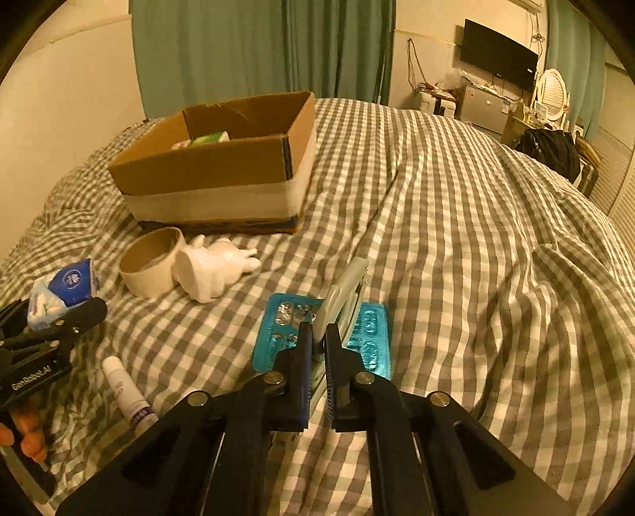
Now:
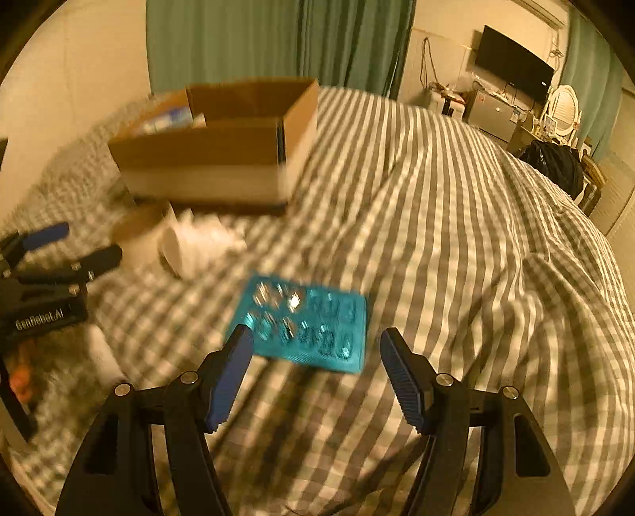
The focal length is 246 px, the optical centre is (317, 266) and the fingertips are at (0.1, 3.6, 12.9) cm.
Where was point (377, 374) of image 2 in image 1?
[404, 381]
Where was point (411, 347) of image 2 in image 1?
[435, 350]
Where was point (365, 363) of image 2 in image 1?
[392, 372]
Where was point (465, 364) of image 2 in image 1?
[488, 360]
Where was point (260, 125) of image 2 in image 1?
[265, 143]
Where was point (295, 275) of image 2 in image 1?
[313, 290]
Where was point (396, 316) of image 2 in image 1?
[417, 322]
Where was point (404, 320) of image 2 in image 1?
[425, 325]
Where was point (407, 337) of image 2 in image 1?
[430, 341]
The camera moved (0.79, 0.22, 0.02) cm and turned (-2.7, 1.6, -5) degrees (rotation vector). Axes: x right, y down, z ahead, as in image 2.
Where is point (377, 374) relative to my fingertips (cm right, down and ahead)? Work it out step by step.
Same point in image 1: (404, 381)
Lens distortion: too large to triangulate
Depth by eye ≈ 14.0 cm
Right of the camera ≈ 3.8 cm
Down from the camera ≈ 6.7 cm
From the fingertips = (right, down, depth) - fingertips = (3.8, 6.7, 14.0) - (0.1, 3.6, 12.9) = (3.7, 3.1, 1.1) cm
Between the fingers? no
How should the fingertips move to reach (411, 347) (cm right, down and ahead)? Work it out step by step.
Same point in image 1: (435, 350)
Lens distortion: too large to triangulate
Depth by eye ≈ 15.0 cm
Right of the camera ≈ 6.3 cm
Down from the camera ≈ 5.4 cm
From the fingertips = (right, down, depth) - fingertips = (6.3, 5.4, 15.0) - (0.1, 3.6, 12.9) = (6.2, 1.8, 2.1) cm
Between the fingers? no
